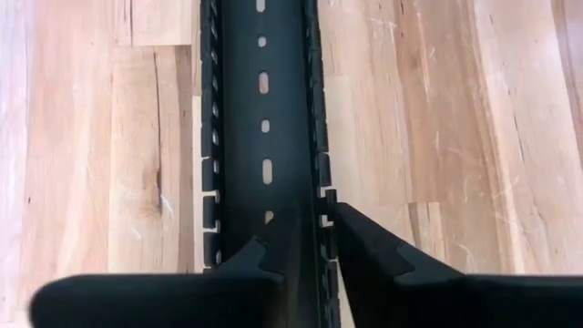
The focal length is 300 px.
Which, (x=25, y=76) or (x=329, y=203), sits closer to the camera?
(x=329, y=203)

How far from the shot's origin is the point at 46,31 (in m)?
0.165

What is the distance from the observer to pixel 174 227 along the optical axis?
6.08 inches

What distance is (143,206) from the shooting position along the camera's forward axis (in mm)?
155

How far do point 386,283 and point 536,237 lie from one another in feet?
0.505

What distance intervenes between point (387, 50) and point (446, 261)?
124 millimetres

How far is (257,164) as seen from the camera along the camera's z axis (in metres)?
0.138

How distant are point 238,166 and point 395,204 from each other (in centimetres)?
8.8

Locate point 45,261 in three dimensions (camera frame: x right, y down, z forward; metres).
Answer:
(-0.127, 0.049, 0.149)

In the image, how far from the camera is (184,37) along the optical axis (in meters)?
0.168

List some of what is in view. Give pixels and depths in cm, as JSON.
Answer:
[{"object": "slotted strip", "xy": [265, 109], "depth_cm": 14.2}]

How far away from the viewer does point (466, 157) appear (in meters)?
0.167

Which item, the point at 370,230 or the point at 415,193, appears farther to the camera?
the point at 415,193

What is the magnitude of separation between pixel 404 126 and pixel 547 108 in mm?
89

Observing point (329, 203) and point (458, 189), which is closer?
point (329, 203)

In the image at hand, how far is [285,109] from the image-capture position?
0.466 ft

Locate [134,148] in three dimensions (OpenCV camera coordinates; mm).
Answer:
(-86, -10, 159)

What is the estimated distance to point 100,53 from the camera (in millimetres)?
165
